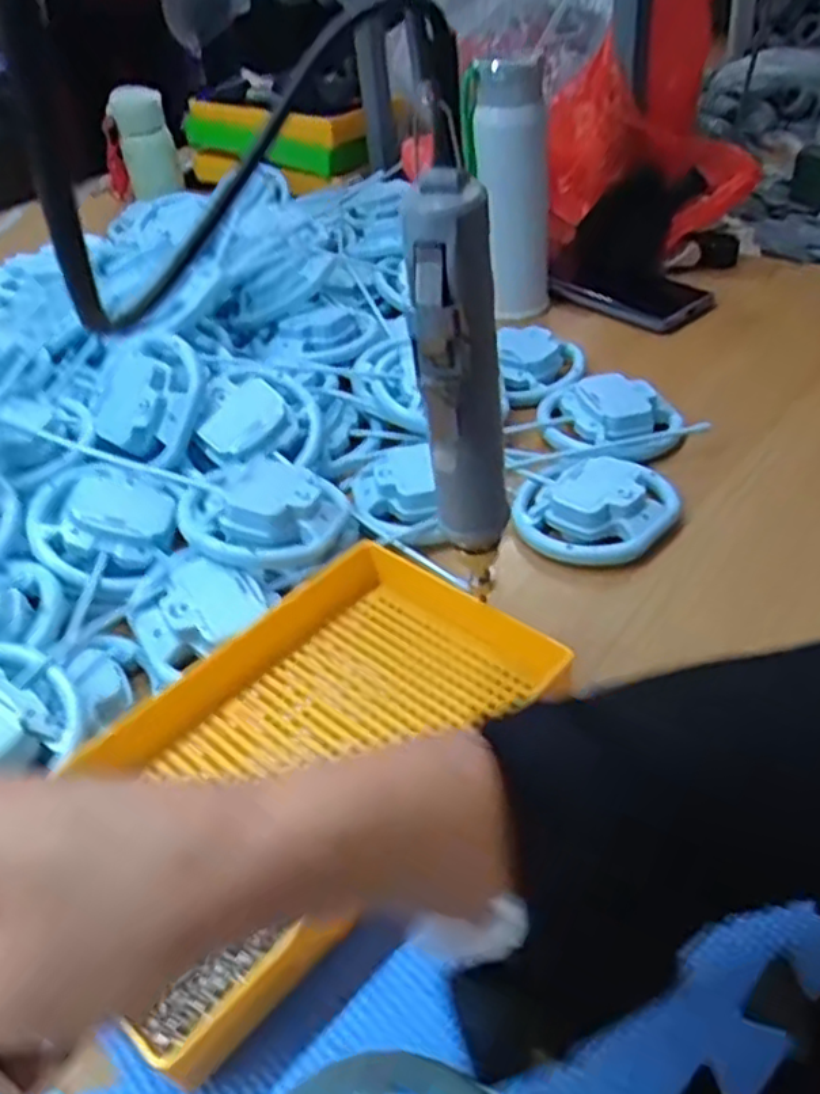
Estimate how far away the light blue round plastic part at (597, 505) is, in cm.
55.0
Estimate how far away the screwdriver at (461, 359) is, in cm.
34.1
